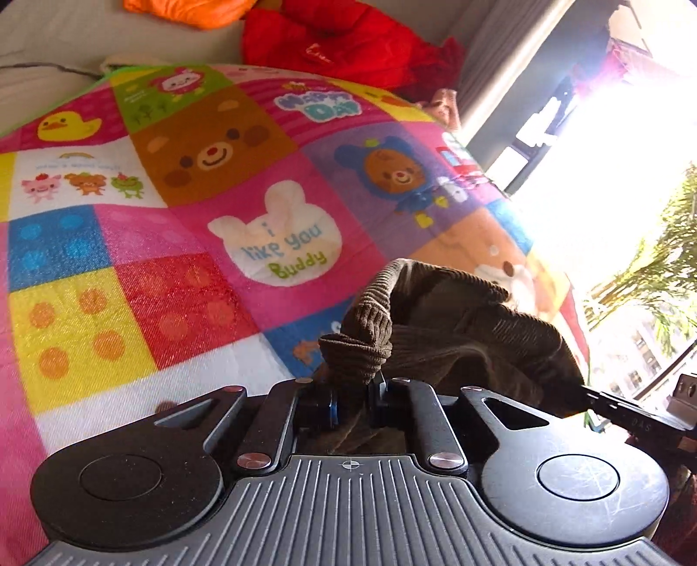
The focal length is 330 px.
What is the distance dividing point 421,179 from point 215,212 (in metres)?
0.267

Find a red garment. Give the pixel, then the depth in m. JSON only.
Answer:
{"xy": [344, 44], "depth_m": 0.603}

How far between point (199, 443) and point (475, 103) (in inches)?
33.72

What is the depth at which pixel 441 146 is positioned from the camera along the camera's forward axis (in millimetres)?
497

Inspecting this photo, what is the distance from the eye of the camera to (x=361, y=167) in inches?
15.79

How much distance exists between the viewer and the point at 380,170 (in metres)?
0.404

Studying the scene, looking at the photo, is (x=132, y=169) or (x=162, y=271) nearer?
(x=162, y=271)

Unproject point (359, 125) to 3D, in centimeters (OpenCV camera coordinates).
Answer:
(1.5, -23.7, 43.6)

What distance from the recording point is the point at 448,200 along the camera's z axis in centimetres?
41.3

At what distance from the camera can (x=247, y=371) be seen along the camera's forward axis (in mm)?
222

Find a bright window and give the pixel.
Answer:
[609,174]

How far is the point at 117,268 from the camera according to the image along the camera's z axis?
0.675 ft

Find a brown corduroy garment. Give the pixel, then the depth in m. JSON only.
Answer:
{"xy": [457, 322], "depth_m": 0.157}

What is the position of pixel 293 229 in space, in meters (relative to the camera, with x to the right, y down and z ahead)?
(-0.064, -0.067, 0.369)

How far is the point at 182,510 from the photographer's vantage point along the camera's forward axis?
0.042 meters

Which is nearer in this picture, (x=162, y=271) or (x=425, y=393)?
(x=425, y=393)

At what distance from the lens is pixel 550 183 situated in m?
2.159

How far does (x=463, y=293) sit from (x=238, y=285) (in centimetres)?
19.5

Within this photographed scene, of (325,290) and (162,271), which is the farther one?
(325,290)

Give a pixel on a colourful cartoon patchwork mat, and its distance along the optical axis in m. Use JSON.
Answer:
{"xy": [182, 243], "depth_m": 0.272}

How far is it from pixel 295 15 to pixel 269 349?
83.0cm
